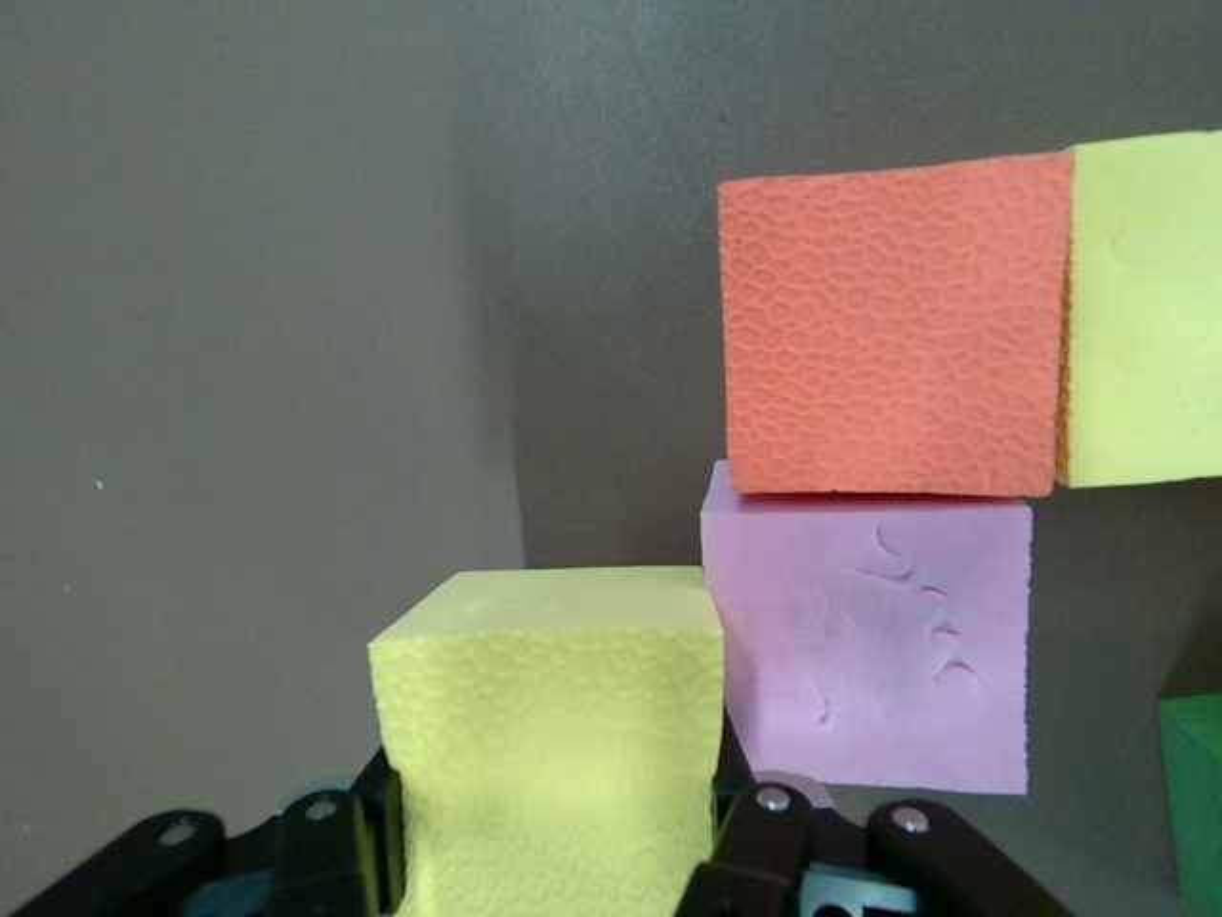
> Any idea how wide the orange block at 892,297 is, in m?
0.059 m
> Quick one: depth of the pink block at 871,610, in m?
0.148 m
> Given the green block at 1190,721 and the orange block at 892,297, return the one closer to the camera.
the orange block
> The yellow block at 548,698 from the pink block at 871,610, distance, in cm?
6.8 cm
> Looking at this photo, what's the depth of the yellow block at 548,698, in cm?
12.2 cm
